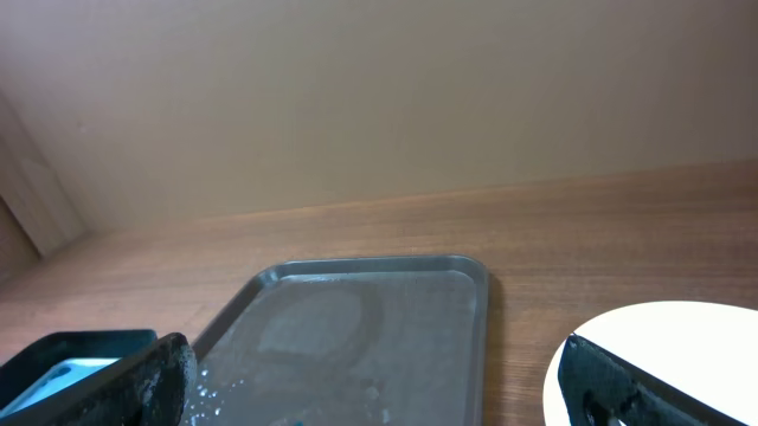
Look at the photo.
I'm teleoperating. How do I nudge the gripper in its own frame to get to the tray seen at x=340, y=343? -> left: 35 mm, then down: 198 mm, then forward: 211 mm
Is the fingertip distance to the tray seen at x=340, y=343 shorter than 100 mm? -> nope
